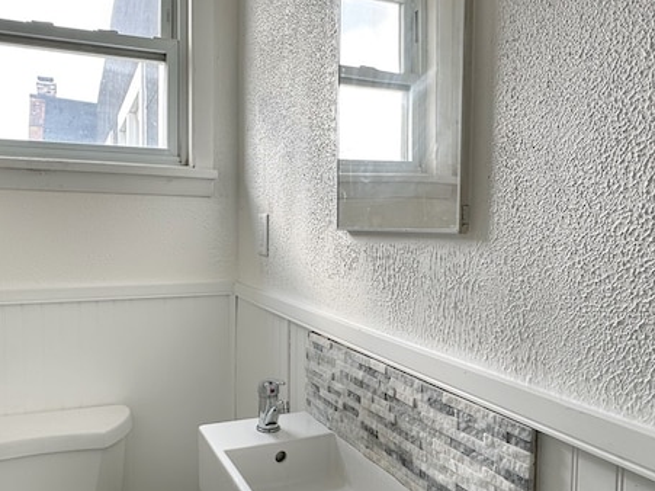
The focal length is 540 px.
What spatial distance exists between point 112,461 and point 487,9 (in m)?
1.37

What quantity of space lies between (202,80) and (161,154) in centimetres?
26

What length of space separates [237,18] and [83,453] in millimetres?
1354

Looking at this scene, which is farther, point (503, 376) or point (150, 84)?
point (150, 84)

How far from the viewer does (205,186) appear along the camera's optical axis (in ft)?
5.41

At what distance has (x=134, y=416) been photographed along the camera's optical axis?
1.57 meters

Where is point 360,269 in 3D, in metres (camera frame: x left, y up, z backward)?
(-0.06, -0.05, -1.08)

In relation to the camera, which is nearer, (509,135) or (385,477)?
(509,135)

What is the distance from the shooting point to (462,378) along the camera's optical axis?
0.83m

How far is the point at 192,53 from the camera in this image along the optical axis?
5.36 feet

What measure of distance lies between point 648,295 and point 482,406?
11.4 inches

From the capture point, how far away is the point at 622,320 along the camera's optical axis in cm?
62

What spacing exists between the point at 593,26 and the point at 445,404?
0.56m

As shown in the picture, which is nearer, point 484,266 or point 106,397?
point 484,266

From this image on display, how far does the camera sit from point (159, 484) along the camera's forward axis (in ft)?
5.29

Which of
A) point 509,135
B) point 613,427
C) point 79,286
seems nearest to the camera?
point 613,427

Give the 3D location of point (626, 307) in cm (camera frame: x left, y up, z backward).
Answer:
(-32, -7, -61)

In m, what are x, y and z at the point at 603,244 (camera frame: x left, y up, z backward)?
(-0.31, 0.00, -0.64)

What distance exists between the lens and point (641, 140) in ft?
1.96

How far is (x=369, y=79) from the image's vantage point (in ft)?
3.41

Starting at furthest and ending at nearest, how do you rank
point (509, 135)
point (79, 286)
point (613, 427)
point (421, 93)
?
point (79, 286), point (421, 93), point (509, 135), point (613, 427)

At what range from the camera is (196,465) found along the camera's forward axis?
167cm

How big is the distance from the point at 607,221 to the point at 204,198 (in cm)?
125
